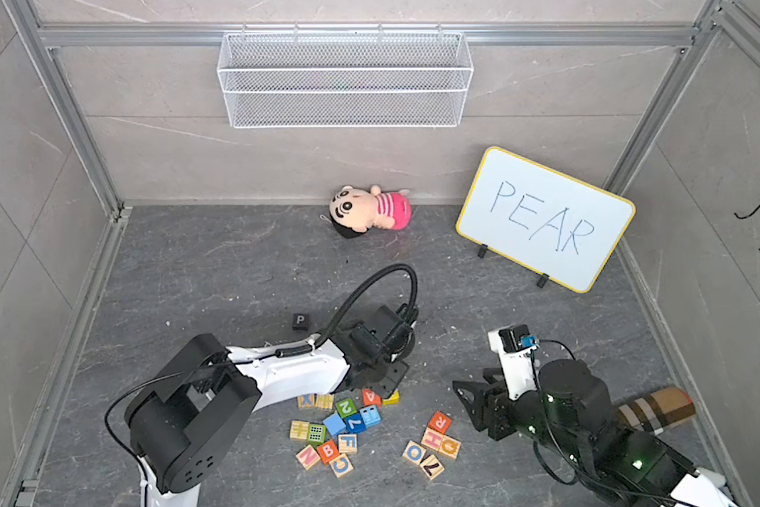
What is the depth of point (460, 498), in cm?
82.3
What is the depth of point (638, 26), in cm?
93.9
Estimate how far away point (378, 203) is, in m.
1.143
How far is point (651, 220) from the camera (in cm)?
112.7
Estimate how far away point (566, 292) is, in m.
1.073
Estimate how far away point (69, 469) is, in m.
0.855
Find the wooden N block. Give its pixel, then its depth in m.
(309, 456), 0.849 m
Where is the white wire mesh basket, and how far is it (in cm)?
(412, 87), 95.5 cm
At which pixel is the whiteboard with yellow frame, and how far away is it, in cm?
(566, 228), 102.5 cm
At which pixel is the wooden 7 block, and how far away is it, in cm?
(431, 466), 83.7 cm
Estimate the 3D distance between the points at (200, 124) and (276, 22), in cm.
28.6
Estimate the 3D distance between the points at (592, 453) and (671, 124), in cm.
80.0
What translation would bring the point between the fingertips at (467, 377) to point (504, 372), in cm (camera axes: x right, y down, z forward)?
2.5, -3.0, -9.5
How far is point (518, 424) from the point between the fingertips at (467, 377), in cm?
12.0
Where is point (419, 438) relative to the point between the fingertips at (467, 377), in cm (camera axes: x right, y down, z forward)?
-5.7, 12.6, 9.5
